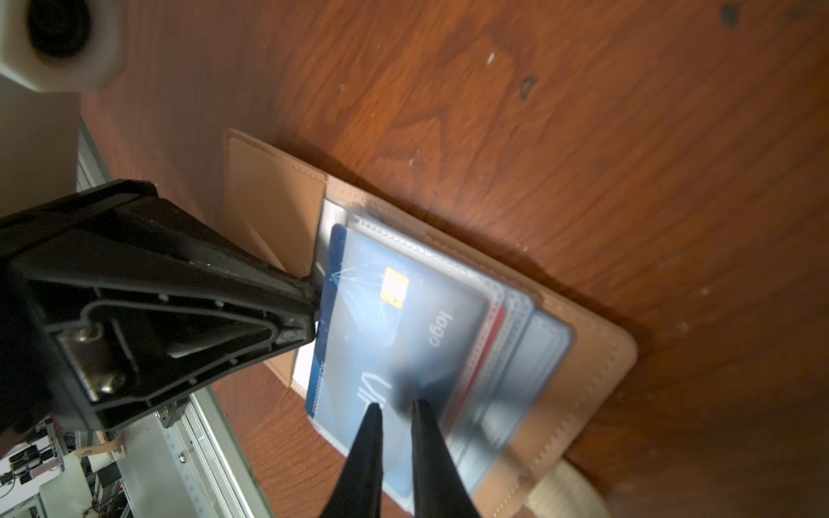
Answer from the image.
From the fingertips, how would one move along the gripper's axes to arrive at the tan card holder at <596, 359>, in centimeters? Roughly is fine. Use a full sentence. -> The arm brings its fingertips to the tan card holder at <596, 359> by translating the gripper 5cm right, 3cm up and 1cm back.
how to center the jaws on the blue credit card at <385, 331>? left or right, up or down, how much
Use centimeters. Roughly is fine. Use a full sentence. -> The horizontal and vertical correction to target the blue credit card at <385, 331> is 0cm left and 2cm up.
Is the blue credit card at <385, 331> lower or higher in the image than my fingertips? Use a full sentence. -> The blue credit card at <385, 331> is higher in the image.
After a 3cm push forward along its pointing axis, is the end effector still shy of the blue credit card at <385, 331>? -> No.
